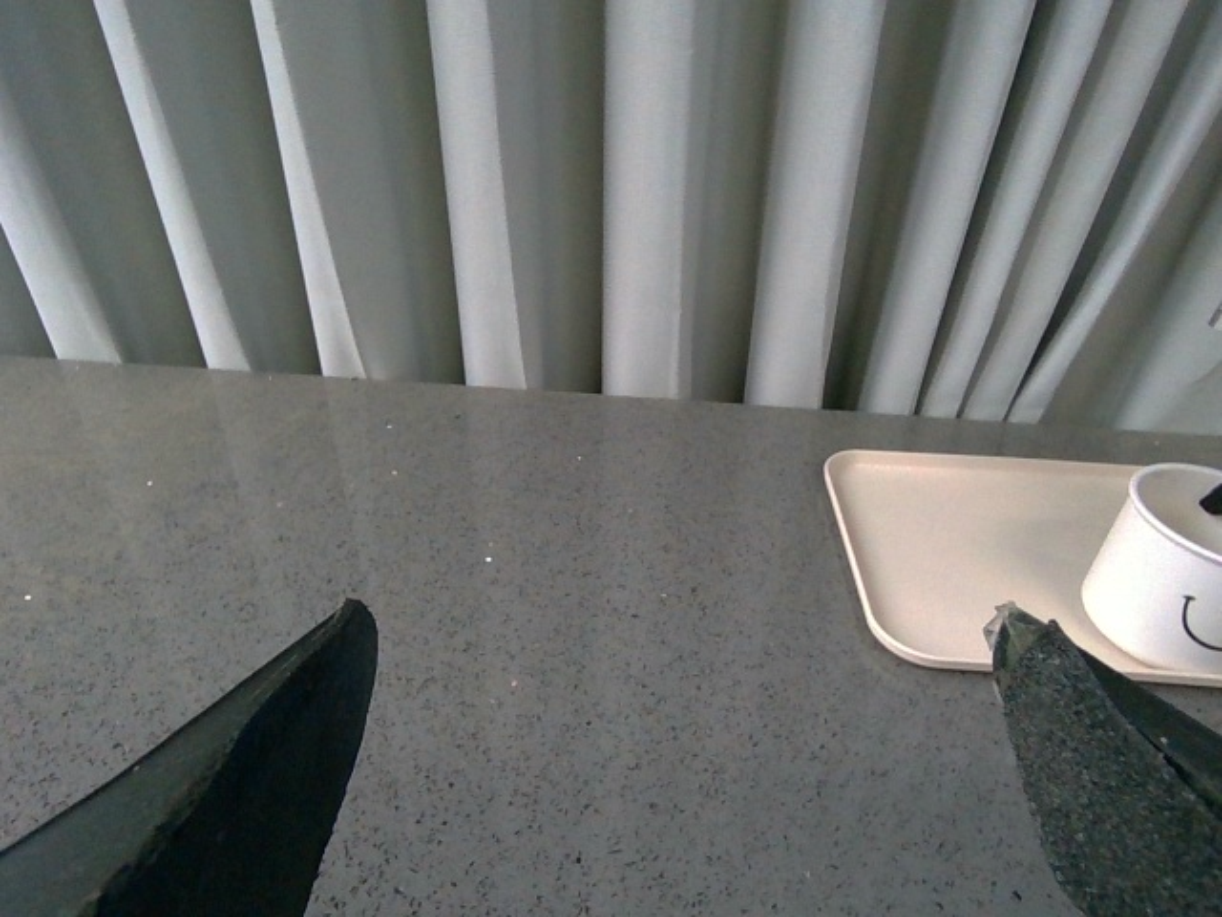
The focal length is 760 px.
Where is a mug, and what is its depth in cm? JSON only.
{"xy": [1159, 575], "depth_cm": 40.0}
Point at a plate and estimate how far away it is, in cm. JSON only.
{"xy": [955, 554], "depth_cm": 50.3}
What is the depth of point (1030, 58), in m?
0.506
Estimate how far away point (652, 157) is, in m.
0.571
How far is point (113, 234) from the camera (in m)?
0.693
